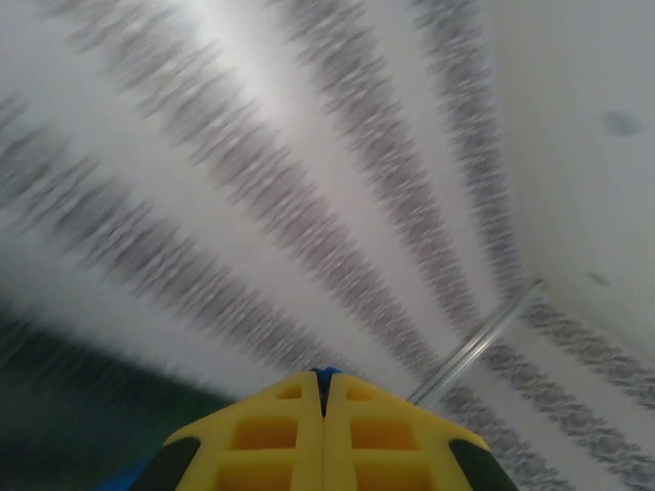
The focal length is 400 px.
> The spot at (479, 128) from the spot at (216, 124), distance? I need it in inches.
15.2in
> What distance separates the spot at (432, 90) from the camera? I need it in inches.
19.0in
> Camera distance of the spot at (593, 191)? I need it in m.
0.580m
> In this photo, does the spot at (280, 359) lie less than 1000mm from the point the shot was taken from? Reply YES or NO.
YES
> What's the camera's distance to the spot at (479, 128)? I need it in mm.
569mm
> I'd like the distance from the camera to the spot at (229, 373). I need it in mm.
544mm
